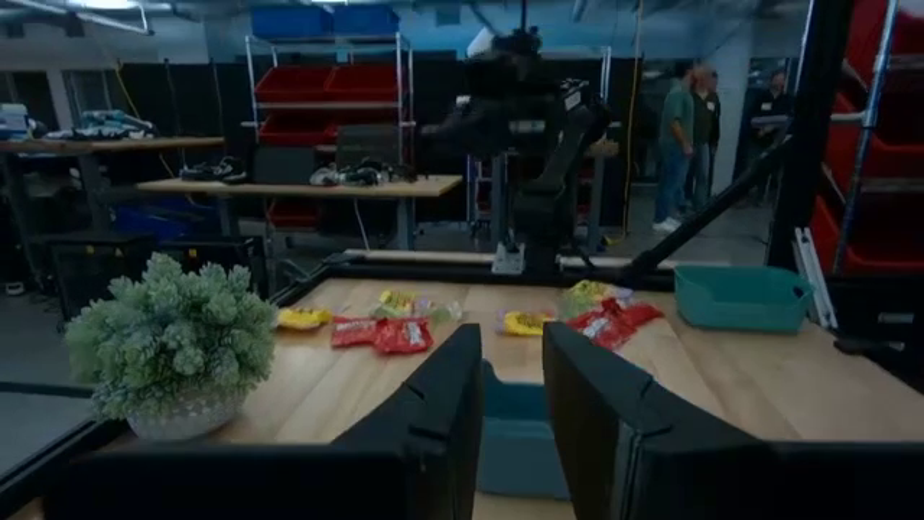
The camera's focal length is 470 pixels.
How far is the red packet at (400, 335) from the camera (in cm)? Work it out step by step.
Real span ~ 6.5 cm
Endpoints: (377, 335), (430, 335)
Span in the image = 430 - 377 = 53 px
Depth = focal length * real span / span in the image = 470 * 6.5 / 53 = 57.6 cm
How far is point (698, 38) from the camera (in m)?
3.977
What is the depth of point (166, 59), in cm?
377.4
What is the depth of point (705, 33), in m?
3.971
